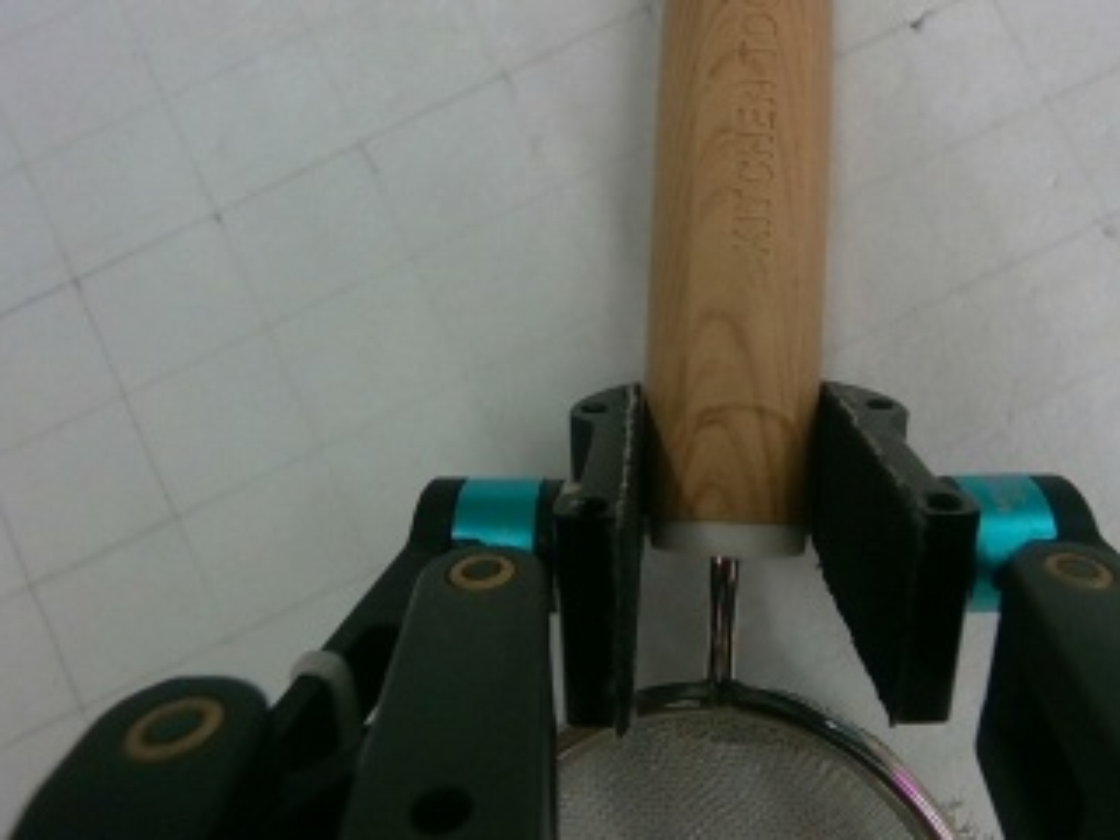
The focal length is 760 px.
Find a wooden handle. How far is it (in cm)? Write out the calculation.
Location: (747, 47)
Opposite edges: (651, 271), (822, 280)
Size in the image = sqrt((822 - 651)**2 + (280 - 271)**2) = 171 px
Actual size ~ 2.0 cm
Distance from the camera = focal length * actual size / size in the image = 760 * 2.0 / 171 = 8.9 cm
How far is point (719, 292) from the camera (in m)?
0.085
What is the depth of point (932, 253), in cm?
11.1
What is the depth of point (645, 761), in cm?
9.3
